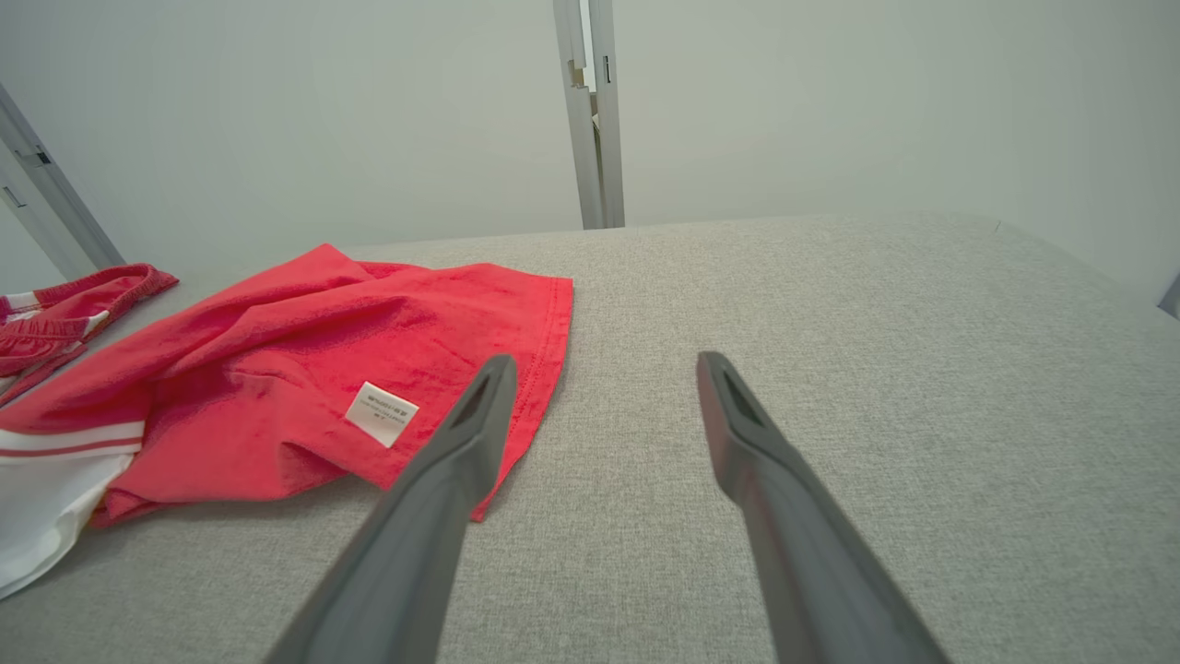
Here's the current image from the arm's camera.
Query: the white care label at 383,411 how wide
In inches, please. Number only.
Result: 1.0
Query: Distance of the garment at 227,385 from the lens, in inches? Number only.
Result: 9.8
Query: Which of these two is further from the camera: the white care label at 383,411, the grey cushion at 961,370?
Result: grey cushion
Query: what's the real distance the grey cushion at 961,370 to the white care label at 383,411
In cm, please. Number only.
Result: 31.5
